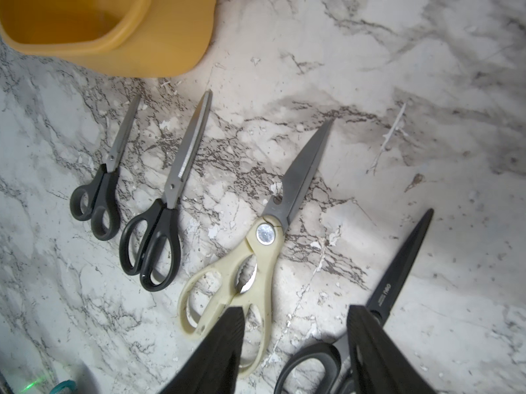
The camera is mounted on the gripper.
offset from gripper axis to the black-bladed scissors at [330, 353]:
2.8 cm right and 6.5 cm down
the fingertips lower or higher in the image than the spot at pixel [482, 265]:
lower
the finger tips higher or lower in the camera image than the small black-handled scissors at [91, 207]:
lower
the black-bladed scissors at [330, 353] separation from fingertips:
7.5 cm
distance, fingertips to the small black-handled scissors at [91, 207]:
22.9 cm
